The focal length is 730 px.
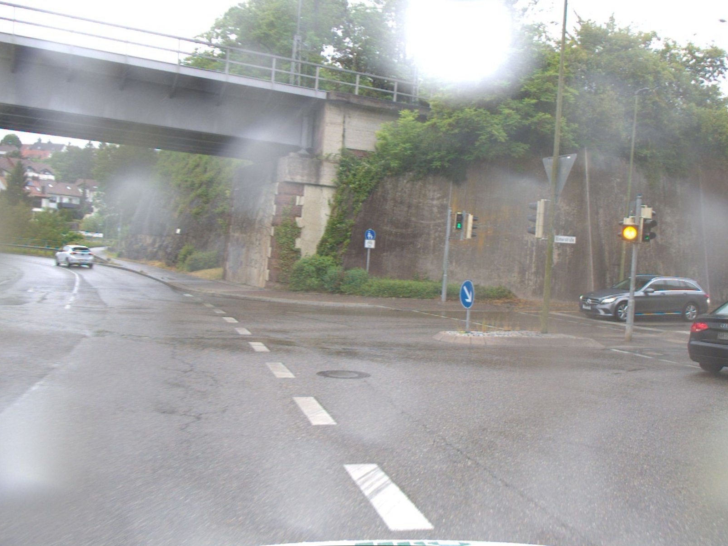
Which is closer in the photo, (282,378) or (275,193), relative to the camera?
(282,378)

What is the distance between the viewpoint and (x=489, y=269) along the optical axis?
94.9 feet

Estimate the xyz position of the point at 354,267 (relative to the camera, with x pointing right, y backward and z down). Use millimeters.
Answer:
(-399, -30847, -234)

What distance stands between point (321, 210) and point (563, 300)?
35.4 feet

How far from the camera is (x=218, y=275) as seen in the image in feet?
135

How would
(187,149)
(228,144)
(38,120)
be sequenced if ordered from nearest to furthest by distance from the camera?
(38,120), (228,144), (187,149)

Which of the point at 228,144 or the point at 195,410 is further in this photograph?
the point at 228,144

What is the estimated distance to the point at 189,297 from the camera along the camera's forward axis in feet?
97.1

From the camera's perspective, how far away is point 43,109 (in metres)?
28.1

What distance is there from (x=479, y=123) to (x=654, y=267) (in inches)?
354

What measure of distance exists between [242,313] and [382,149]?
11.1m

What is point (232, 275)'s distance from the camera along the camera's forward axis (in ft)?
123

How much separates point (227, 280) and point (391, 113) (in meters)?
12.4

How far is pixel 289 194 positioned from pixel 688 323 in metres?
21.2

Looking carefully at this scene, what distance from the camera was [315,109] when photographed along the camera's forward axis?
3229 cm

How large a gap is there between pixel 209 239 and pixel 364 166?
62.1ft

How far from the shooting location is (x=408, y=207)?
30354 mm

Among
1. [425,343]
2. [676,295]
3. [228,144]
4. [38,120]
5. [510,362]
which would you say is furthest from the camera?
[228,144]

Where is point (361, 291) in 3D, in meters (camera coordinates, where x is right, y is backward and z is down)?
(-0.12, -28.07, 0.67)

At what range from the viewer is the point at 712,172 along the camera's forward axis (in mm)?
31420

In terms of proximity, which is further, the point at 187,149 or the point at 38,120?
the point at 187,149

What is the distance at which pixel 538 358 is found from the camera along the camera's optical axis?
13.8 meters

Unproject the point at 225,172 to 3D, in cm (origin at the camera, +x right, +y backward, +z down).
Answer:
(-953, -5072, -660)
